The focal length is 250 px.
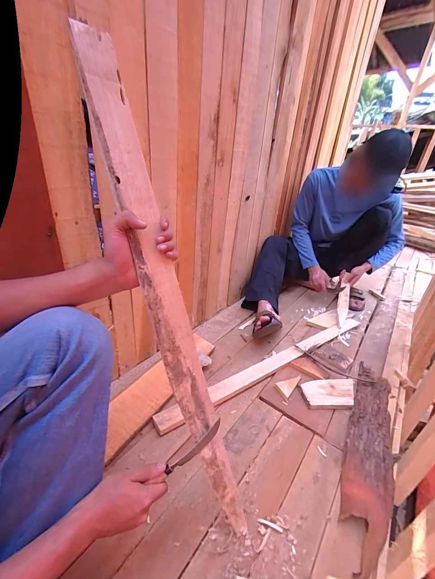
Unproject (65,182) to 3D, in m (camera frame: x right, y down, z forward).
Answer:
(-0.298, -0.211, 0.498)

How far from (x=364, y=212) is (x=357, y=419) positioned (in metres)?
0.956

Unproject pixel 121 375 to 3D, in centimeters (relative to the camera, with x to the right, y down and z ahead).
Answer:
(-29.9, 27.0, 78.9)

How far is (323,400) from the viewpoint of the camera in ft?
2.463

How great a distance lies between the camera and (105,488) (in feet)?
1.248

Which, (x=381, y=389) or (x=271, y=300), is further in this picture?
(x=271, y=300)

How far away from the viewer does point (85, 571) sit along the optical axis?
0.432 meters

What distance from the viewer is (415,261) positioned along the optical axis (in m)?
2.072

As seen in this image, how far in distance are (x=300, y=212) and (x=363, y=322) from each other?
24.74 inches

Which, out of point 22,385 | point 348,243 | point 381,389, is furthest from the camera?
point 348,243

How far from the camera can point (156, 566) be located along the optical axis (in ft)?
1.444

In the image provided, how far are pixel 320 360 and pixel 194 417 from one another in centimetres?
63.0

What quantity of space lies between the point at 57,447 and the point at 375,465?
63.9cm

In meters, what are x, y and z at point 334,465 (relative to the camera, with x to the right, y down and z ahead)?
(0.275, 0.416, 0.597)

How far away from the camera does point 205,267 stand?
0.978m

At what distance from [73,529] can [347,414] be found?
69.1 cm

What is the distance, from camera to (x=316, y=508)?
0.525 m

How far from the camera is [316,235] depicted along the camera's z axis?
1.382 metres

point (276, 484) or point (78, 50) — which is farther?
point (276, 484)

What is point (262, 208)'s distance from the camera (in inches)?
45.33

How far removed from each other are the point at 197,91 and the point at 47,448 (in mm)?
817

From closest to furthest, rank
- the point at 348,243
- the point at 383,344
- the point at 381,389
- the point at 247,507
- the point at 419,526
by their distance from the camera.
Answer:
the point at 419,526 < the point at 247,507 < the point at 381,389 < the point at 383,344 < the point at 348,243

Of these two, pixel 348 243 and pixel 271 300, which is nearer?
pixel 271 300
